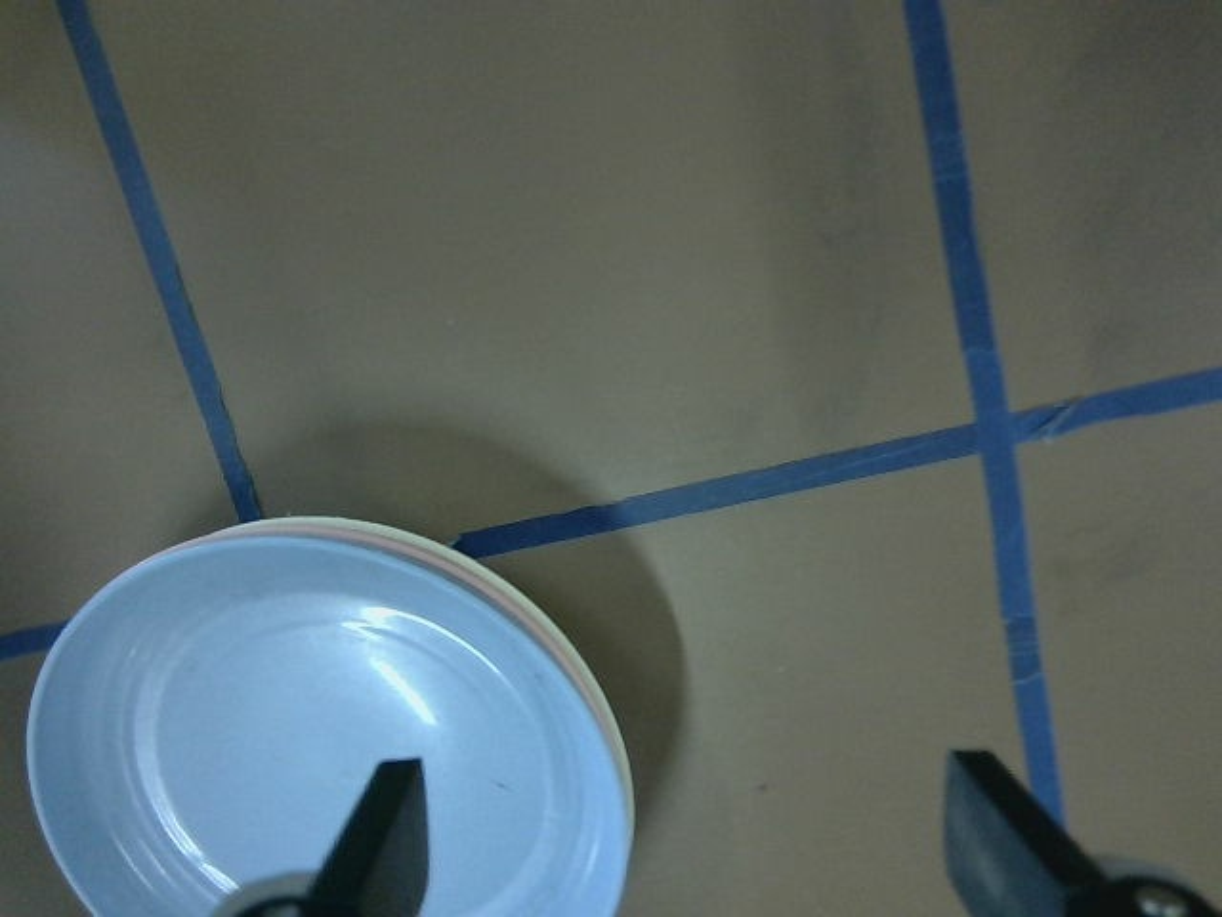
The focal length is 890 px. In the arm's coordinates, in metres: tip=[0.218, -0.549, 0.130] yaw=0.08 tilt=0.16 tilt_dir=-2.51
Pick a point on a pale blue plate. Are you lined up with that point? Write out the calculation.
Pale blue plate: pixel (222, 702)
Where the gripper would land: (706, 554)
Error right in the picture ~ -0.175 m
Error up in the picture ~ -0.058 m
Picture right, in the arm's axes = (cos(yaw), sin(yaw)) = (cos(0.08), sin(0.08)) = (0.997, 0.080)
Picture up, in the arm's axes = (-sin(yaw), cos(yaw)) = (-0.080, 0.997)
Move = error right * picture right + error up * picture up = -0.175 * (0.997, 0.080) + (-0.058) * (-0.080, 0.997) = (-0.170, -0.072) m
New position = tip + move = (0.218, -0.549) + (-0.170, -0.072) = (0.048, -0.621) m
Distance to move = sqrt((-0.170)**2 + (-0.072)**2) = 0.185 m
Lined up (within 0.02 m)? 0.185 >= 0.02, so no
